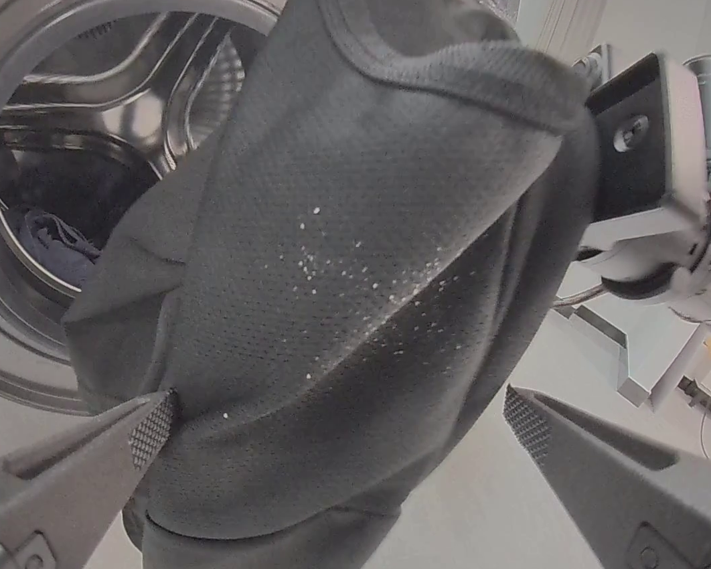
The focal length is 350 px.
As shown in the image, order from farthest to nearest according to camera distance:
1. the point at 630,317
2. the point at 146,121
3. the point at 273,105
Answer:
the point at 630,317 → the point at 146,121 → the point at 273,105

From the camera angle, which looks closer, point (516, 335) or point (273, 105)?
point (273, 105)

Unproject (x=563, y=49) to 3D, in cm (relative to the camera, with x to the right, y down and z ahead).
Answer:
(121.2, -126.3, 149.6)

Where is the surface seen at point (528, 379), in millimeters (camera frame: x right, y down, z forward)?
(656, 377, 1259)

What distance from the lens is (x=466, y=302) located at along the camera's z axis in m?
0.083

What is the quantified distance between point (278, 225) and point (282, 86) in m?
0.033

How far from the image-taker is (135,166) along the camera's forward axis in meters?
0.426

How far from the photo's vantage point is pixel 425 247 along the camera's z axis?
67 mm

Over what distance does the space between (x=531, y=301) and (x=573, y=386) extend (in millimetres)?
1608

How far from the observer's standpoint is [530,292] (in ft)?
0.294

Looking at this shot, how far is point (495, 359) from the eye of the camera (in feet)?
0.318

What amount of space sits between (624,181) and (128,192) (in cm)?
56.8

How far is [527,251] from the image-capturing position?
8.7 cm

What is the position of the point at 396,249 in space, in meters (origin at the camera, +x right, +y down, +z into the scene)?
(0.008, -0.007, 0.068)

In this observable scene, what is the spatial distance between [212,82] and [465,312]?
0.517 m

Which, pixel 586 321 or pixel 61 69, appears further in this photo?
pixel 586 321

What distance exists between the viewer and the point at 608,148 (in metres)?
0.083

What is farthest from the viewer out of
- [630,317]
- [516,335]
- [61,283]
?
[630,317]

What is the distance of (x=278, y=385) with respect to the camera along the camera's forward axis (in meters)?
0.084

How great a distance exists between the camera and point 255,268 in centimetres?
7.7

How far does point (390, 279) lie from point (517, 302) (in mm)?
43

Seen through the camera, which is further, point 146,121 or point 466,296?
point 146,121

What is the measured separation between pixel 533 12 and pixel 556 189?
5.890ft
